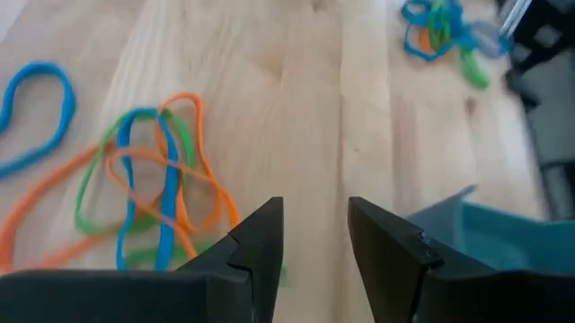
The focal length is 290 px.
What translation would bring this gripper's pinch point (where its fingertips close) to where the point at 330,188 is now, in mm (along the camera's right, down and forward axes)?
(15, -4, 76)

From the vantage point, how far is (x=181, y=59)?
6.82 inches

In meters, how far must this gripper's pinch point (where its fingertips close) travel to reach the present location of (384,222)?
0.032

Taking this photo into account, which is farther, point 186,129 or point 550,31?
point 550,31

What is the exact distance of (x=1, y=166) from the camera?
4.78 inches

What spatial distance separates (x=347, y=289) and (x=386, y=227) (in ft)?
0.344

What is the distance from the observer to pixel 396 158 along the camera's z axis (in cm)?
21.8

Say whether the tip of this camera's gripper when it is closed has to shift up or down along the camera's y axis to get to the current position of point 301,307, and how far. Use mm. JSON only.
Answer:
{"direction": "down", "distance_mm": 57}

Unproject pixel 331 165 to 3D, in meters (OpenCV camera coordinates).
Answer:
(0.028, 0.001, 0.192)

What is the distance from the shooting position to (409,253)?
0.215 feet

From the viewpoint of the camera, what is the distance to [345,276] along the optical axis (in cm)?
17.0

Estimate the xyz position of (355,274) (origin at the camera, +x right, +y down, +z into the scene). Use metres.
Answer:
(0.039, 0.065, 0.173)

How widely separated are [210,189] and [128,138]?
1.87 inches

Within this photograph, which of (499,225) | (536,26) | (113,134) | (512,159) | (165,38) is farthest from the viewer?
(536,26)

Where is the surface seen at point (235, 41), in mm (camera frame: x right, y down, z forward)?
(-36, -82, 194)

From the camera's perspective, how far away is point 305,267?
16.2 centimetres

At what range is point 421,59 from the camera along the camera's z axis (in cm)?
27.3

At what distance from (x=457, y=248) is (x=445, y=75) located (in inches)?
8.13

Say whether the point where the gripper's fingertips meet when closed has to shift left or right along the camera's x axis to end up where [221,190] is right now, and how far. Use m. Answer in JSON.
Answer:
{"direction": "left", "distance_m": 0.046}

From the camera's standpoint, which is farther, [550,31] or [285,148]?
[550,31]

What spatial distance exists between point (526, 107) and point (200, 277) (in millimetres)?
412

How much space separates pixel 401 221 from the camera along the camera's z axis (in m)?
0.084

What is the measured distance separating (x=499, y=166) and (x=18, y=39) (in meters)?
0.357

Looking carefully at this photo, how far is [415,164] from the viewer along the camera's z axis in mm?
224

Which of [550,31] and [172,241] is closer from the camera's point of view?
[172,241]

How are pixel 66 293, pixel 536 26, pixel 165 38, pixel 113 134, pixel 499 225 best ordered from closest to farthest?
pixel 66 293 < pixel 113 134 < pixel 165 38 < pixel 499 225 < pixel 536 26

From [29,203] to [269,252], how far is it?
0.375ft
